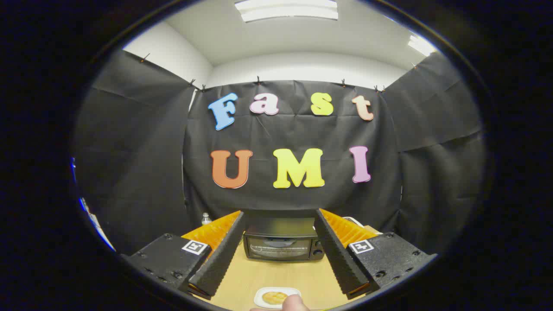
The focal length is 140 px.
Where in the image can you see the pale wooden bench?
[281, 276]

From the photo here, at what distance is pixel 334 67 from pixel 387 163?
1.47 meters

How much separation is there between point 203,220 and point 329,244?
718 millimetres

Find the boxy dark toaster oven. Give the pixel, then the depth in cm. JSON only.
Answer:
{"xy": [283, 244], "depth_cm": 43.4}

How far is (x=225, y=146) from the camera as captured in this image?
946 mm

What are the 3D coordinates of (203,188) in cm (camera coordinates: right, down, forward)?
(-55.1, 25.0, 86.0)

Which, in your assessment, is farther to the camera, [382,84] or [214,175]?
[382,84]

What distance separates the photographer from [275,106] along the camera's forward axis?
102.2 centimetres

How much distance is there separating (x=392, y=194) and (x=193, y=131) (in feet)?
5.70

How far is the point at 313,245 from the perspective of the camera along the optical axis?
0.42 metres

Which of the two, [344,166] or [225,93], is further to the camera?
[225,93]

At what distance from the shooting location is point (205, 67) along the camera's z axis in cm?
137.0

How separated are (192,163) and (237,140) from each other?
0.40 m

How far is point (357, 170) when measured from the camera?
894 mm

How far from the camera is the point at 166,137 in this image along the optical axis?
0.70 metres

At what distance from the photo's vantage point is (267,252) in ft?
1.44

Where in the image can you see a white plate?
(259, 299)

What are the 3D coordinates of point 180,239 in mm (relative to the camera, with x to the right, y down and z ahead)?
(-71, 68, 60)

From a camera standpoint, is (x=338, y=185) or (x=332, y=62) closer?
(x=338, y=185)

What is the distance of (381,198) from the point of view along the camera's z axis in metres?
0.85
